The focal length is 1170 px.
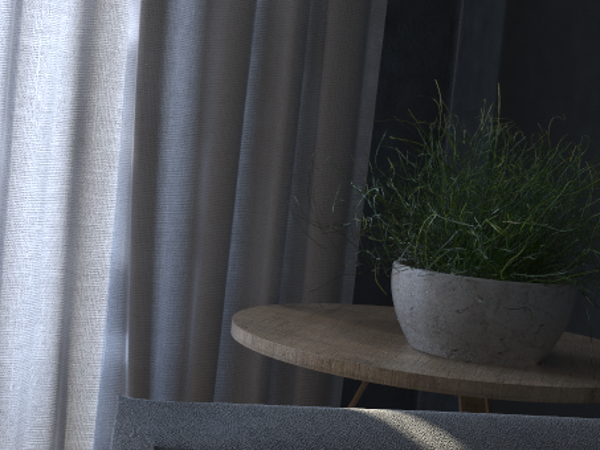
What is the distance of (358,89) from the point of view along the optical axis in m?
2.24

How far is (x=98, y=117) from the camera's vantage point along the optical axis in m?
2.06

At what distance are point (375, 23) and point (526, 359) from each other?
0.98 m

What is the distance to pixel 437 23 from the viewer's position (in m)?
2.50

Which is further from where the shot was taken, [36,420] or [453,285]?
[36,420]

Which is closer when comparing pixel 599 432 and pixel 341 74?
pixel 599 432

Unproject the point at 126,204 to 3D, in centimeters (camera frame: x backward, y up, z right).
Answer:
(-214, 4, -32)

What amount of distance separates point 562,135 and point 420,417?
1.06 m

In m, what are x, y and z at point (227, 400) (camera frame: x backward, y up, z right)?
(-2.23, -0.33, -0.14)

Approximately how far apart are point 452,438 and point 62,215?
115cm

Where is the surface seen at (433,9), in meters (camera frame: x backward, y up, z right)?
(-2.49, 0.45, 0.28)

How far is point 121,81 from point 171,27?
0.13m

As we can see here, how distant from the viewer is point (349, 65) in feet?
7.26

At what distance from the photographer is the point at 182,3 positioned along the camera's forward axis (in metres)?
2.11

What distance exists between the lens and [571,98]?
2.08 meters

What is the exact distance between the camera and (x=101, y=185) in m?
2.08

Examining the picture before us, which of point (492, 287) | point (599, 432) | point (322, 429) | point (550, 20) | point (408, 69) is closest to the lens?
point (322, 429)

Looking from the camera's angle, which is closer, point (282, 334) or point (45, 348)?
point (282, 334)

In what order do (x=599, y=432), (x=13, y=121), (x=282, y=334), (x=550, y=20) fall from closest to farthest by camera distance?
(x=599, y=432) < (x=282, y=334) < (x=13, y=121) < (x=550, y=20)

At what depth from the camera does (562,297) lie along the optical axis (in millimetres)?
1462

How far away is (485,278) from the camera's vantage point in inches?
60.8

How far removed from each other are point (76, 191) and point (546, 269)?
0.93 m

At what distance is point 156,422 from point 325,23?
1.30 metres
